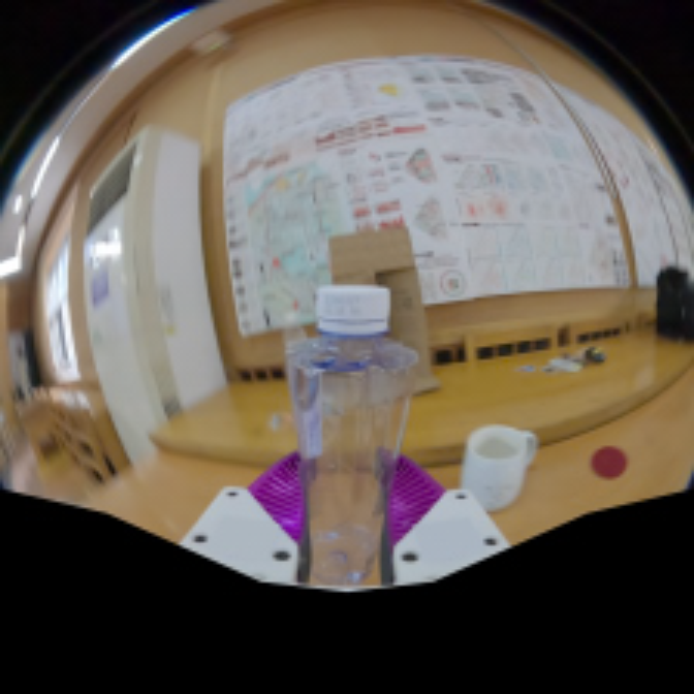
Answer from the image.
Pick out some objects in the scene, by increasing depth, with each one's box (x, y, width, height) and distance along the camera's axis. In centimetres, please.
1. white mug: [462, 424, 77, 87], 26.1 cm
2. brown cardboard box: [328, 229, 112, 164], 64.8 cm
3. white air conditioner: [84, 127, 142, 338], 67.2 cm
4. wooden chair: [468, 322, 90, 40], 79.8 cm
5. wooden chair: [431, 338, 37, 28], 85.8 cm

